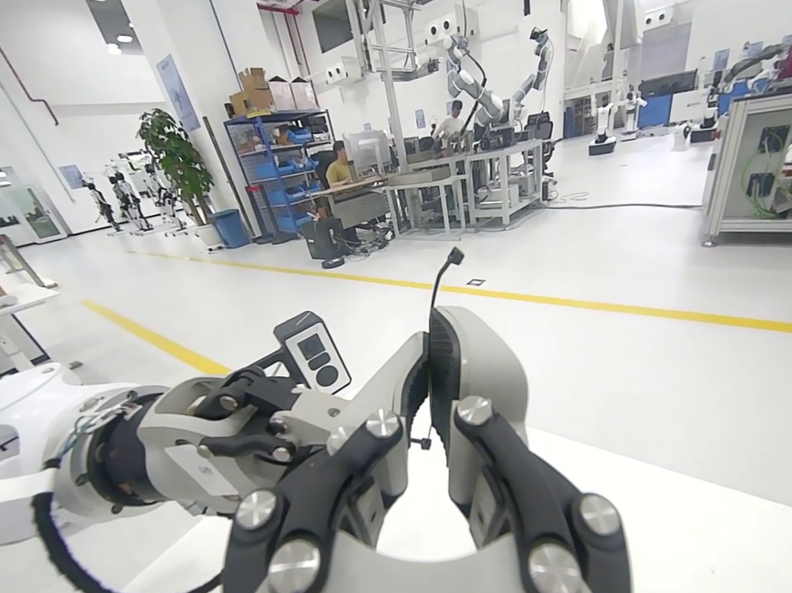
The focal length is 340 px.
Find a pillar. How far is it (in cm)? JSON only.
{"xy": [155, 28], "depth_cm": 389.9}
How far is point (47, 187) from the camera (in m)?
5.271
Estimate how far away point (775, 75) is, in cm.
228.7
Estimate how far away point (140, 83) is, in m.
5.544
